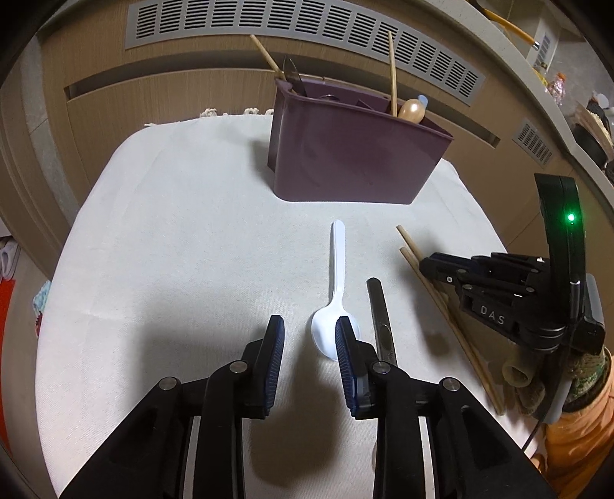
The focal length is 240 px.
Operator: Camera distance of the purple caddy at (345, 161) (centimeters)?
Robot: About 19.5 centimeters.
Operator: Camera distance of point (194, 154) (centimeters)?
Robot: About 23.4 centimeters.
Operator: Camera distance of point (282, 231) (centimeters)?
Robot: About 19.6 centimeters.
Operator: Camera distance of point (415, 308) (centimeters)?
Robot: About 18.3 centimeters.
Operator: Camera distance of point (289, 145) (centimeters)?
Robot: About 17.4 centimeters.
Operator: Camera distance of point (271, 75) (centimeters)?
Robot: About 25.4 centimeters.
